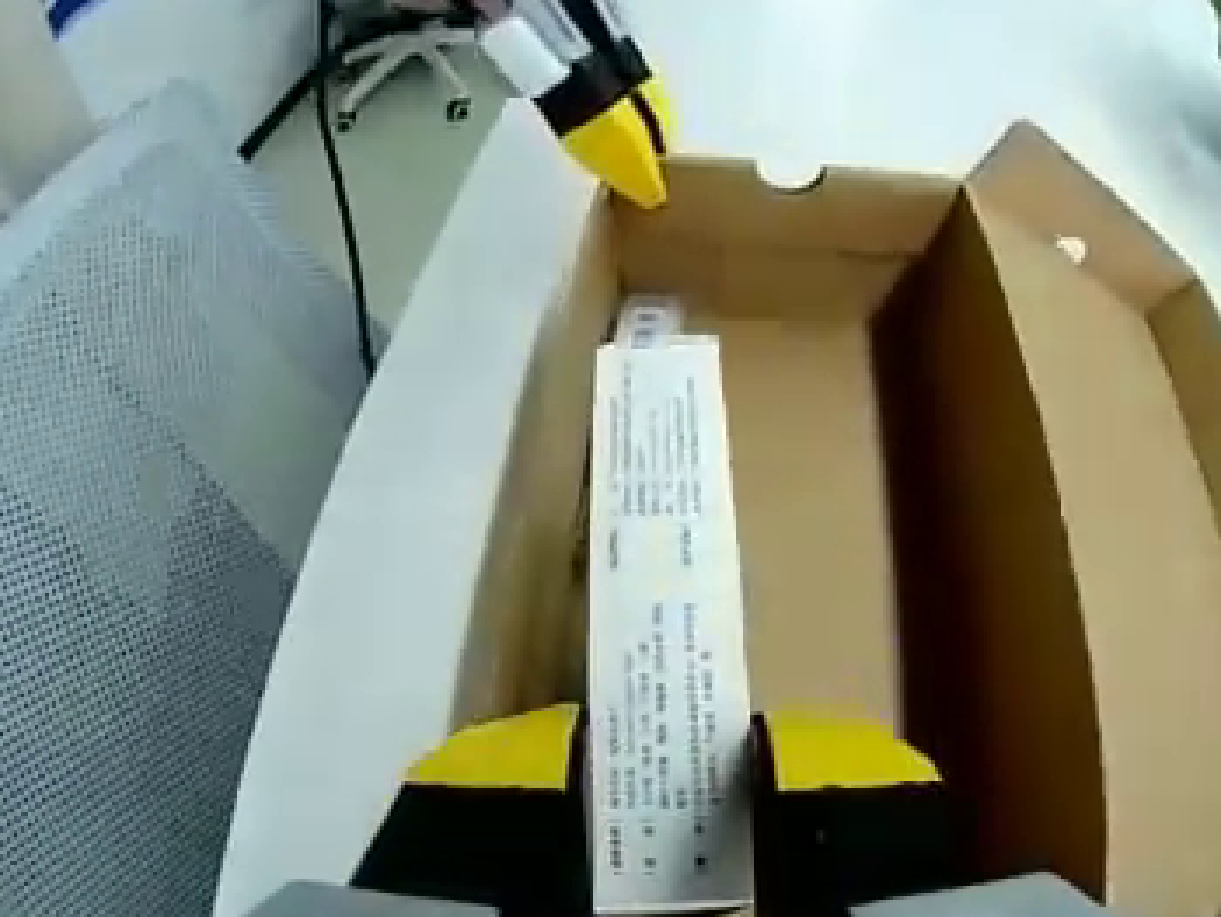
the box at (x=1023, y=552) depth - 20.8 cm
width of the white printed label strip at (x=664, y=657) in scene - 2.5 cm
